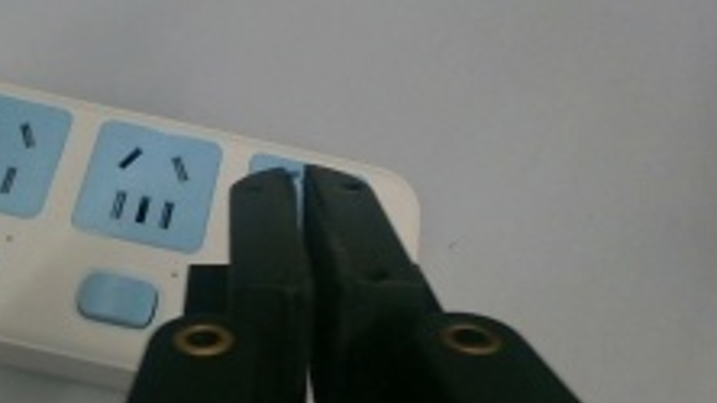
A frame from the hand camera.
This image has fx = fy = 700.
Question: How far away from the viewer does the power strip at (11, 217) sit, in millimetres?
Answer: 164 millimetres.

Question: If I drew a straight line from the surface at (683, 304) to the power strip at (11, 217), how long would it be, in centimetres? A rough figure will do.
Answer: Estimated: 21 centimetres.

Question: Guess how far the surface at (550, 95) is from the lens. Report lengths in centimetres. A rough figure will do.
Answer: I'd estimate 28 centimetres.

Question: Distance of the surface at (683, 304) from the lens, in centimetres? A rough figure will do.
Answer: 25 centimetres.

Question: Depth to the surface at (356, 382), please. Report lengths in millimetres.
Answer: It's 80 millimetres away.

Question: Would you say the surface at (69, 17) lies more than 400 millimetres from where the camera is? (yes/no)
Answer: no

